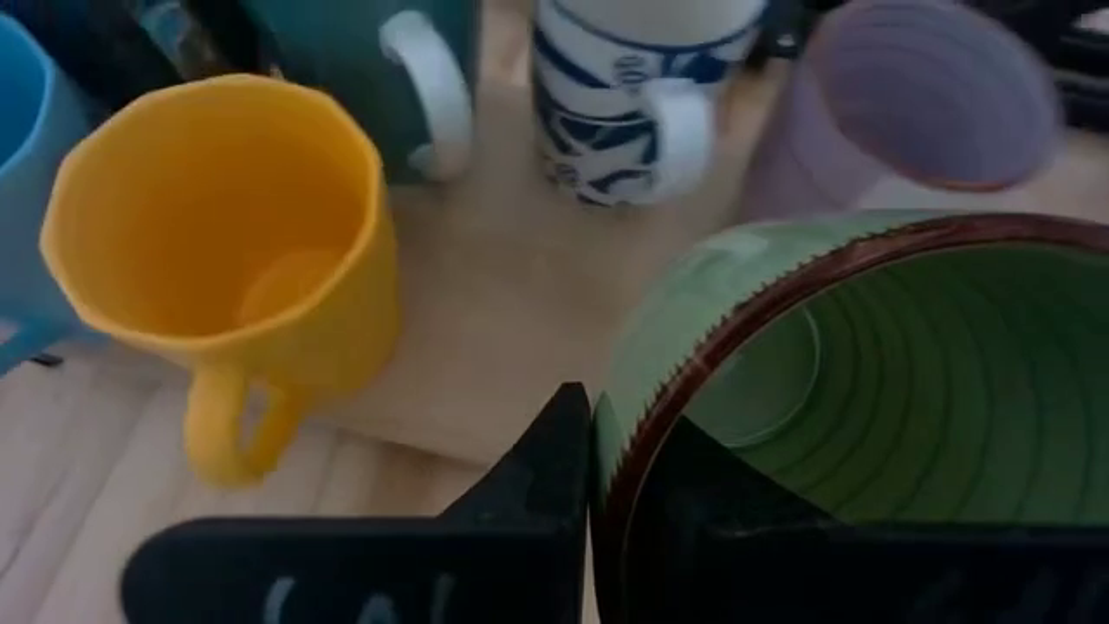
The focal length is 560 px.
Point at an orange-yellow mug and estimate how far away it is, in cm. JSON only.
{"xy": [220, 241], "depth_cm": 21.6}
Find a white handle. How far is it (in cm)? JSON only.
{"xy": [676, 101], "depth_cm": 18.7}
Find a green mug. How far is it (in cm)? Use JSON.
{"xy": [872, 344], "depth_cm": 12.5}
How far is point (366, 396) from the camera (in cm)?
23.5
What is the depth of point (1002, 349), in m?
0.105
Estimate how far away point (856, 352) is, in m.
0.129
